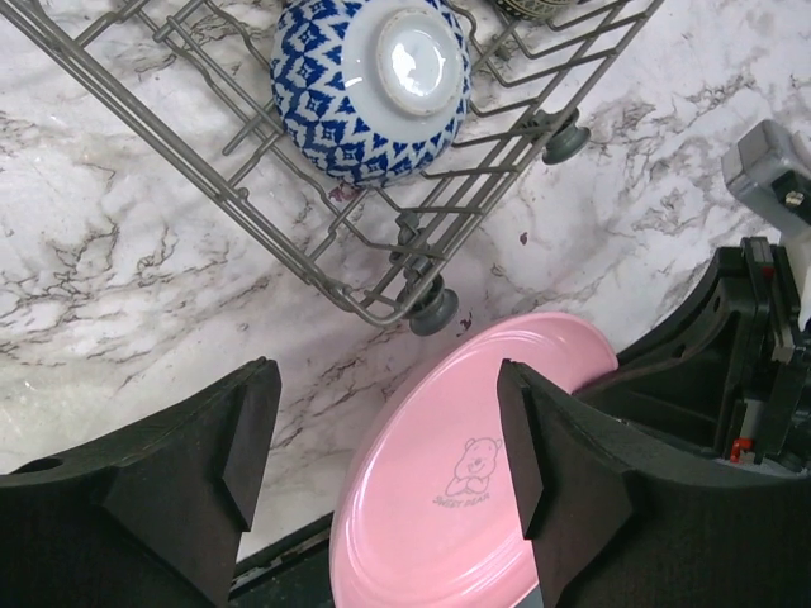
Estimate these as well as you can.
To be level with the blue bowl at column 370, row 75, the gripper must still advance 15.5 cm.
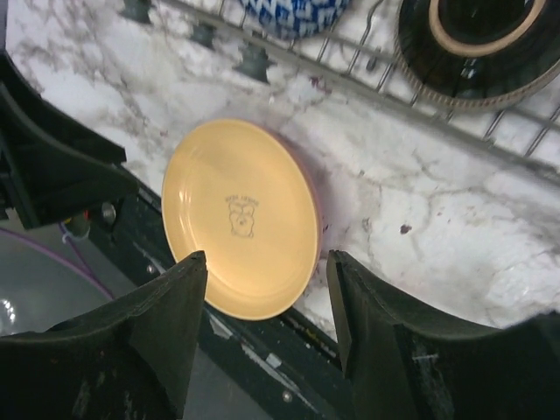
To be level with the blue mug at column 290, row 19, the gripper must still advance 20.0 cm.
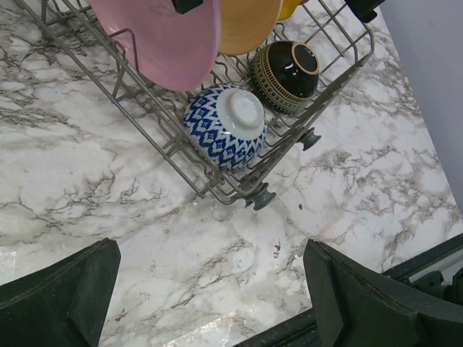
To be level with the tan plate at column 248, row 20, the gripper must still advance 35.2 cm.
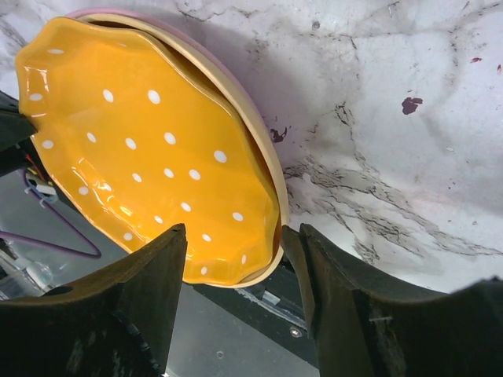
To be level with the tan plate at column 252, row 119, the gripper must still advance 4.1 cm.
